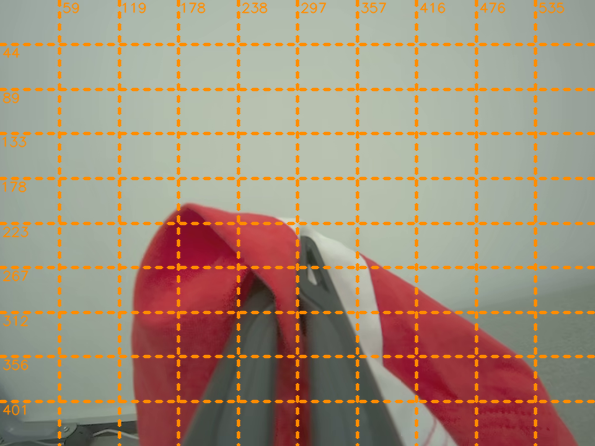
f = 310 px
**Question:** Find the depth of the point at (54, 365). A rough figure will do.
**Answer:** 25 inches

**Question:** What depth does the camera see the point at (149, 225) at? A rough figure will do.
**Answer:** 21 inches

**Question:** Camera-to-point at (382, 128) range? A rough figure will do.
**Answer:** 19 inches

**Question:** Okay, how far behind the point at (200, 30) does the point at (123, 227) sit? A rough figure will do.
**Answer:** 4 inches

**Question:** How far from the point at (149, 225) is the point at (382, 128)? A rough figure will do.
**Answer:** 17 inches

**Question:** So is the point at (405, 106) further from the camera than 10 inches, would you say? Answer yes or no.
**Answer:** yes

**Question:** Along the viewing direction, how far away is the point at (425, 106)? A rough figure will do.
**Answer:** 19 inches

